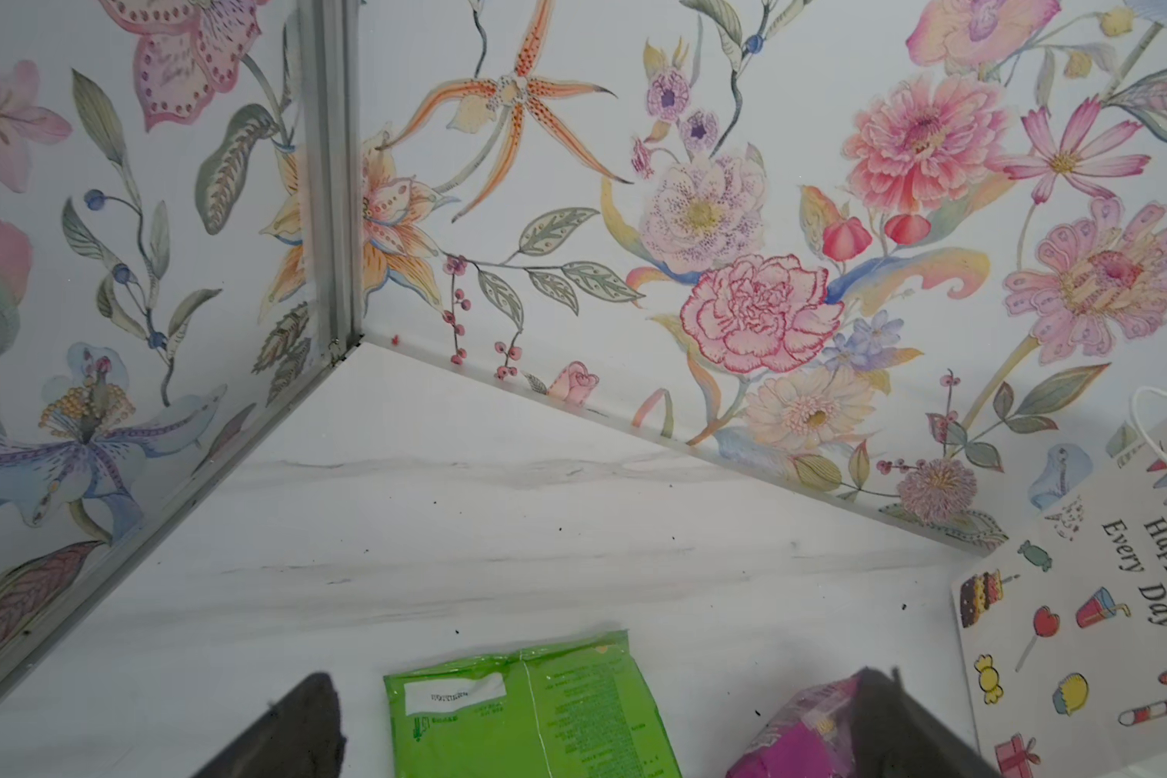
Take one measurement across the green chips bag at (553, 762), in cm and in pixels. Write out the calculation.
Physical size ≈ 17.1 cm
Opposite edges: (396, 772), (672, 756)
Size in the image = √((672 − 396)² + (772 − 756)²) = 276 px
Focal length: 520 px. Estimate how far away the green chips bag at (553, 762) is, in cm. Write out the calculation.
Distance = focal length × physical size / size in the image = 520 × 17.1 / 276 = 32.2 cm
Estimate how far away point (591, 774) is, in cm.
32.0
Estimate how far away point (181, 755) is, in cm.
28.4
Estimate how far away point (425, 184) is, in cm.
51.6
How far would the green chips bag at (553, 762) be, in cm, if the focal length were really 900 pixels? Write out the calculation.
Distance = focal length × physical size / size in the image = 900 × 17.1 / 276 = 55.8 cm
